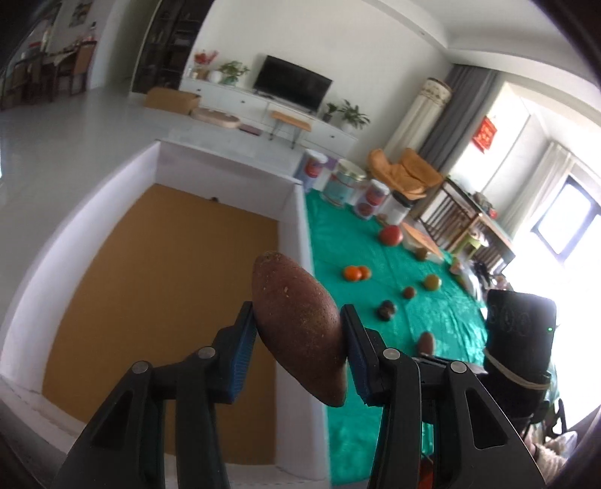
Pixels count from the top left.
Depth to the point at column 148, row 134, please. Around 63.1 in.
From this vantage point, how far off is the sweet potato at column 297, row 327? Around 3.8 in.
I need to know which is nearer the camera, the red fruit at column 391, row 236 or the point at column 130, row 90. The red fruit at column 391, row 236.
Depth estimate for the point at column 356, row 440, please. Around 9.2 in.
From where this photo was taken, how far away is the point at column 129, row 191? Around 12.0 in.
